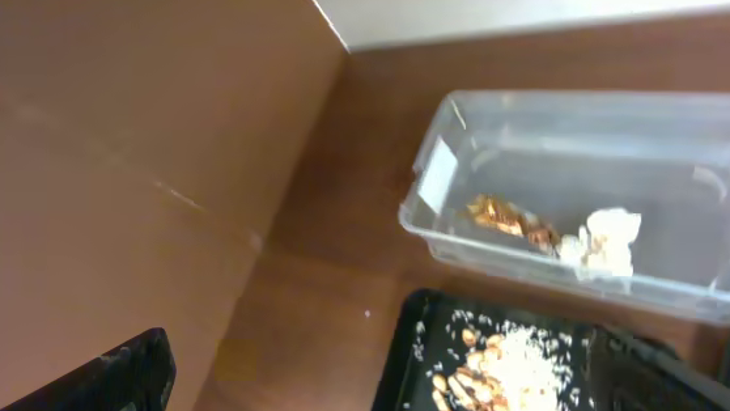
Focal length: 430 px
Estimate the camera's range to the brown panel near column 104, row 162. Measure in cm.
48.8
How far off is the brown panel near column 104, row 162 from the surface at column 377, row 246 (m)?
0.345
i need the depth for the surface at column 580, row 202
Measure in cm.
48.1
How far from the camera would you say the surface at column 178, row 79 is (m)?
0.549
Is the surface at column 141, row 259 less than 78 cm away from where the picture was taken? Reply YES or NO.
YES
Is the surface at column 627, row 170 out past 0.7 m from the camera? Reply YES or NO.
NO
